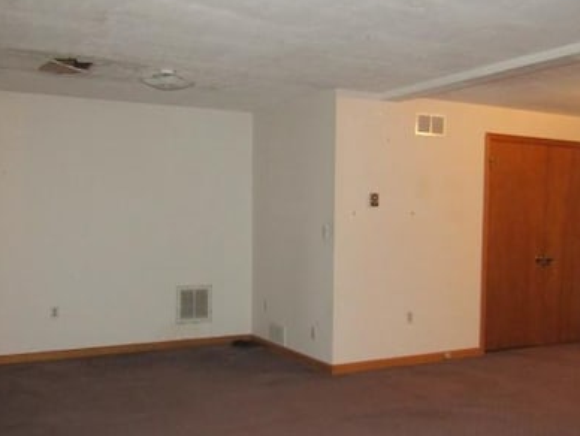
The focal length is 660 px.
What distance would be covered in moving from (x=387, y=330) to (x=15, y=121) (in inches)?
157

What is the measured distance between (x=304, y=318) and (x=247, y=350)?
2.85 feet

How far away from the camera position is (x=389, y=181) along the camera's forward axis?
617 cm

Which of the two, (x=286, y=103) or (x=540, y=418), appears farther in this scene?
(x=286, y=103)

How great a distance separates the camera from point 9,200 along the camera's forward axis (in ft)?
20.8

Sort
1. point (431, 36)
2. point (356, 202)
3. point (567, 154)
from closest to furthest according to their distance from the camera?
1. point (431, 36)
2. point (356, 202)
3. point (567, 154)

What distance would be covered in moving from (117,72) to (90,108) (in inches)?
56.2

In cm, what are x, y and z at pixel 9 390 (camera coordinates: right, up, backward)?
(-224, -139, -537)

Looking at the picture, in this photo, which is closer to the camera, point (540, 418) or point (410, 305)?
point (540, 418)

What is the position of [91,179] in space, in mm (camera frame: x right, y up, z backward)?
(-1944, 370, -6657)

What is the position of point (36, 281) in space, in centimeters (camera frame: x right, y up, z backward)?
(-241, -61, -642)

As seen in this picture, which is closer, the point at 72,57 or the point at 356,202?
the point at 72,57

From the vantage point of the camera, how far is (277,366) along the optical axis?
617 cm

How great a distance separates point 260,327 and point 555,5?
475 centimetres

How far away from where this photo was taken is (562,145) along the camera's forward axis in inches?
283

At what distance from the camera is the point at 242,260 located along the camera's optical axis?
7.40 metres

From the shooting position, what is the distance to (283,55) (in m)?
4.64

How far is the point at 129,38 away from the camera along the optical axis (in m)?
4.28

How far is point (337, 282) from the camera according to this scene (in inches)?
232

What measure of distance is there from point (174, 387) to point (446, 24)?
11.5ft

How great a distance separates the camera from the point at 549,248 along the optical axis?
7.12 metres

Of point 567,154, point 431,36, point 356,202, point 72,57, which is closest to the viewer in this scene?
point 431,36

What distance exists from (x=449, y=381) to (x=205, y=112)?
3.71 metres
